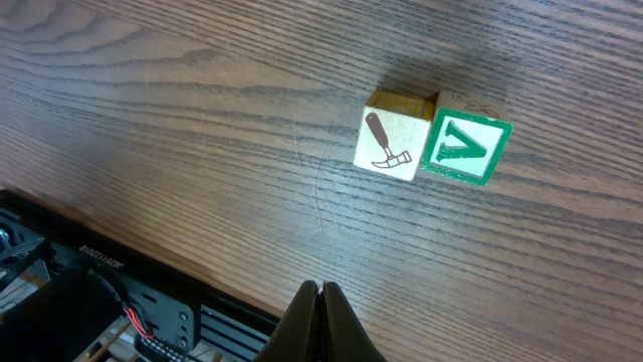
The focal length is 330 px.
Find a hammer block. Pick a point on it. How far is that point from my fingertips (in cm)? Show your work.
Where the fingertips would meet: pixel (317, 299), depth ~ 9.5 cm
Hammer block: pixel (391, 146), depth ~ 14.5 cm
Ahead = object depth - fingertip depth = 14.5 - 9.5 = 5.0 cm
Right of the fingertips ~ 3.3 cm
Down from the fingertips ~ -5.0 cm
Total distance = sqrt(ahead**2 + right**2 + down**2) = sqrt(5.0**2 + 3.3**2 + (-5.0)**2) = 7.8 cm
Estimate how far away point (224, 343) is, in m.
0.300
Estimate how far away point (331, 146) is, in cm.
18.9
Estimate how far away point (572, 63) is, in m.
0.134
